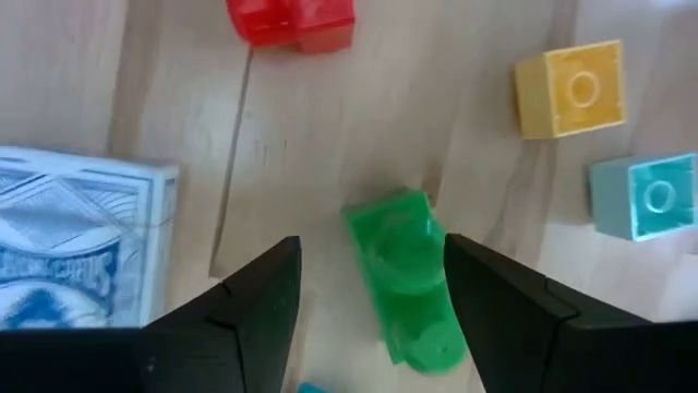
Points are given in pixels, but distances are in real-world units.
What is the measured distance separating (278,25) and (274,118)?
3.5 centimetres

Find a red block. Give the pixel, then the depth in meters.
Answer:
[290, 22], 0.111 meters

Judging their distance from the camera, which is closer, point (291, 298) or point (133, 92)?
point (291, 298)

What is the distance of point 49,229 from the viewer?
11.3 cm

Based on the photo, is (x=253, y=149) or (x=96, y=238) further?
(x=253, y=149)

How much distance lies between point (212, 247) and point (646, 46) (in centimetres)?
21.0

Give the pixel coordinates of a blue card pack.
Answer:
(75, 257)

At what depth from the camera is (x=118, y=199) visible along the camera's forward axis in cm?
11.5

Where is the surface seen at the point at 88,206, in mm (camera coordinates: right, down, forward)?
(-83, 4, 114)

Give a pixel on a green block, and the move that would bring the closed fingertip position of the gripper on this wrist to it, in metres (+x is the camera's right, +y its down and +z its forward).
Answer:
[404, 277], offset (0.009, 0.010, 0.012)

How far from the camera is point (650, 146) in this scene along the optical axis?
0.551ft

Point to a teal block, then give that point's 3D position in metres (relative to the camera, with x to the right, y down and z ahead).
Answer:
[646, 197], at (0.123, 0.001, 0.145)

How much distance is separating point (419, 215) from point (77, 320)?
0.12 meters

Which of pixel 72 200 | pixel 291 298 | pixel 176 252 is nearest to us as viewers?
pixel 291 298

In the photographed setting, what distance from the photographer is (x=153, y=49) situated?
0.418 feet

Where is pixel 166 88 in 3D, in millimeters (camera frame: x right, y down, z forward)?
(-66, -39, 130)

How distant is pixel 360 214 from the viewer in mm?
135

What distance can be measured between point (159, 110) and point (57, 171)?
38 millimetres

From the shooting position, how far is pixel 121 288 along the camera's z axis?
11.9 centimetres

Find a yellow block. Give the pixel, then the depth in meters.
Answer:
(568, 88), 0.133 meters

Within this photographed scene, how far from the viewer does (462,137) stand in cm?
15.1

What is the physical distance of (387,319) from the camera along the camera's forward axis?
0.13 meters
